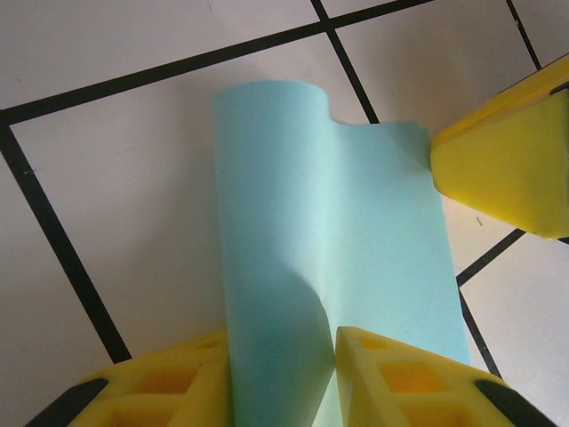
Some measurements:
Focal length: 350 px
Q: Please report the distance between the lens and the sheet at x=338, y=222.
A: Roughly 0.109 m from the viewpoint.
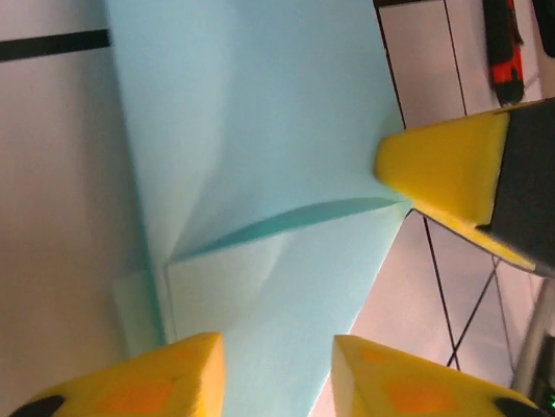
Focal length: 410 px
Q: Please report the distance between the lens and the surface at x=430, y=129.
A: Roughly 0.130 m from the viewpoint.
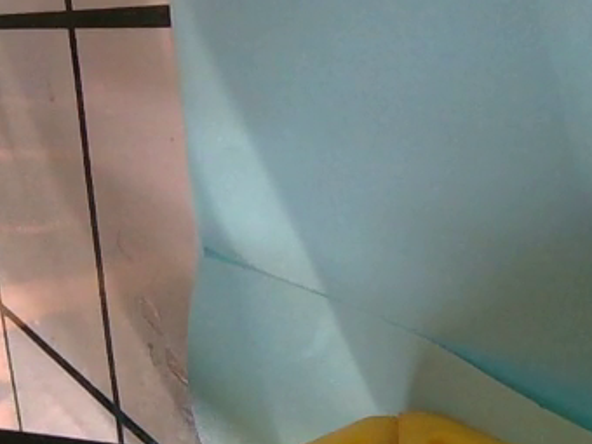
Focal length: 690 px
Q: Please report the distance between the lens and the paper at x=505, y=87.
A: Roughly 0.071 m from the viewpoint.
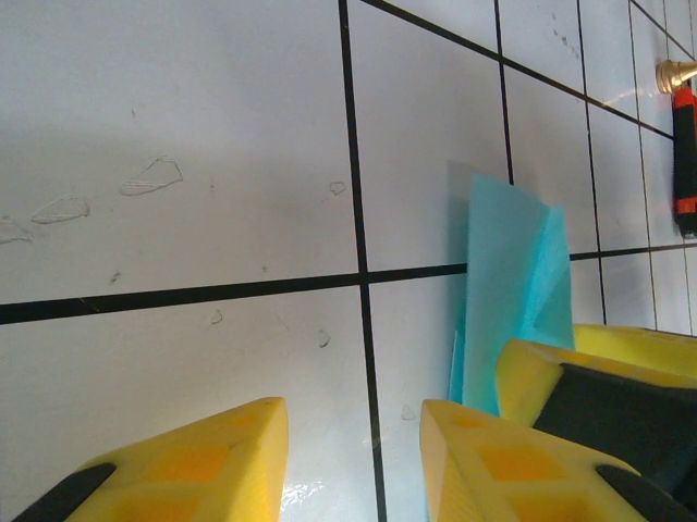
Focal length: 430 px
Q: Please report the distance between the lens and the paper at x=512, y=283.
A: Roughly 0.197 m from the viewpoint.
